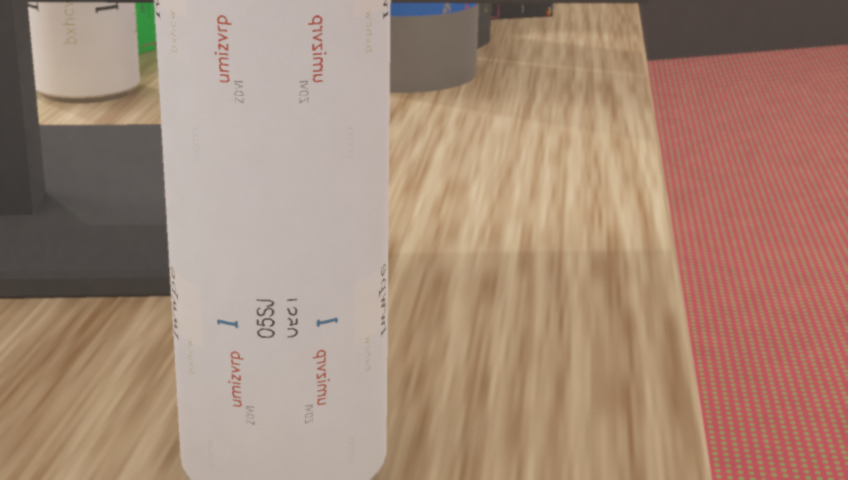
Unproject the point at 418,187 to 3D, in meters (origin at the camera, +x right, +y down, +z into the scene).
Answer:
(-0.002, -0.022, 0.553)

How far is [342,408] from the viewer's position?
31.9 cm

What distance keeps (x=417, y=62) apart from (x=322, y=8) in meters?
0.41

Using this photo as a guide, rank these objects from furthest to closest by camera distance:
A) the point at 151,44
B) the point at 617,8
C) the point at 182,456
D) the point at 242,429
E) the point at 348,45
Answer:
the point at 617,8
the point at 151,44
the point at 182,456
the point at 242,429
the point at 348,45

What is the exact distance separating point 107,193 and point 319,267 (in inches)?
9.11

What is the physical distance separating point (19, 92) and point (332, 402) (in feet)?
0.71

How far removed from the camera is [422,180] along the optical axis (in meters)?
0.56

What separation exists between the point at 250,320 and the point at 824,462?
5.837 feet

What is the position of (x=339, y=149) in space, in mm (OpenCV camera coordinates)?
(-19, -20, 294)

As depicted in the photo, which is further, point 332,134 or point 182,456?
point 182,456

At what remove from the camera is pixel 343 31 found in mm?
285

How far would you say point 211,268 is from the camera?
0.994 ft

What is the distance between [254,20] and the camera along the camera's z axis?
0.28 meters

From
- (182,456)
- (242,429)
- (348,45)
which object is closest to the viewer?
(348,45)

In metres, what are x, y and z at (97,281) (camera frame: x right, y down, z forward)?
(-0.108, 0.014, 0.441)

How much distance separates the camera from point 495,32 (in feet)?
2.69

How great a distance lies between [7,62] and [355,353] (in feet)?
0.71

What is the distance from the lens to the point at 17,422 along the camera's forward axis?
368 mm

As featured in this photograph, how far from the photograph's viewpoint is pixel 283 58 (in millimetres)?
282

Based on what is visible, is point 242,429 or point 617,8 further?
point 617,8

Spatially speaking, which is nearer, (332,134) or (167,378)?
(332,134)

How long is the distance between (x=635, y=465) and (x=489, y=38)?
1.556ft

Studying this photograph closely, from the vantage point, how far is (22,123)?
1.558 feet
